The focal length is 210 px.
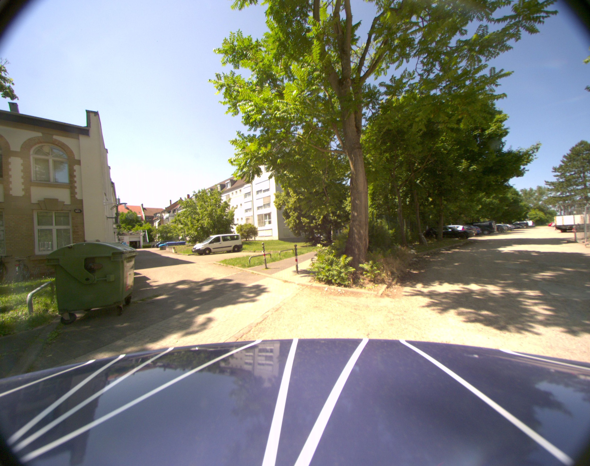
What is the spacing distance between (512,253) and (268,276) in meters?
12.1

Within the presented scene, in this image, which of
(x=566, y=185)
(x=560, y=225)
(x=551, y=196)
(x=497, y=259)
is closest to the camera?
(x=497, y=259)

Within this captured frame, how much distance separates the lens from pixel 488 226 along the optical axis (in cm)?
3013

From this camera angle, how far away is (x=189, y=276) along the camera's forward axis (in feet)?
28.3

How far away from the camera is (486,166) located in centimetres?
1335

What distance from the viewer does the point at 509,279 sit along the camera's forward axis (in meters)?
5.82

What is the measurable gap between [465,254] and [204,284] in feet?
40.7

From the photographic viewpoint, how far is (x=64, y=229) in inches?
432

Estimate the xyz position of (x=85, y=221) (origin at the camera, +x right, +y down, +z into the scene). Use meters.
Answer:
(-11.36, -0.77, 11.20)

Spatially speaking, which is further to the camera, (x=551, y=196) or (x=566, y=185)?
(x=551, y=196)

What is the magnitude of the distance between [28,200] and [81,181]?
85.9 inches

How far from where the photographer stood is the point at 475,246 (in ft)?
46.3

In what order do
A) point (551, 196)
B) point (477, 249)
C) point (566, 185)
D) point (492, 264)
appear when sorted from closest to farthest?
point (492, 264) → point (477, 249) → point (566, 185) → point (551, 196)

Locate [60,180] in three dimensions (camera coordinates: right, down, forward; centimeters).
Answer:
(-1270, -294, 1118)

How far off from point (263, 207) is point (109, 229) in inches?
1018

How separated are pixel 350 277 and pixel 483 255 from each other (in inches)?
367

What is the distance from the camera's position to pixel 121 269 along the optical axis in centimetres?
415

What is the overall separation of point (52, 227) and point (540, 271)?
817 inches

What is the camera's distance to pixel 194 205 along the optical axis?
28.7 metres

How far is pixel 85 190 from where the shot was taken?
36.8ft

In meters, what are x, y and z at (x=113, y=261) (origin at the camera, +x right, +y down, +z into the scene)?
(-3.41, 0.48, 3.85)

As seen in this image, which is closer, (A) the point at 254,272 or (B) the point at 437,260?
(A) the point at 254,272

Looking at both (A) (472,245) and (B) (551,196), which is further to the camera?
(B) (551,196)
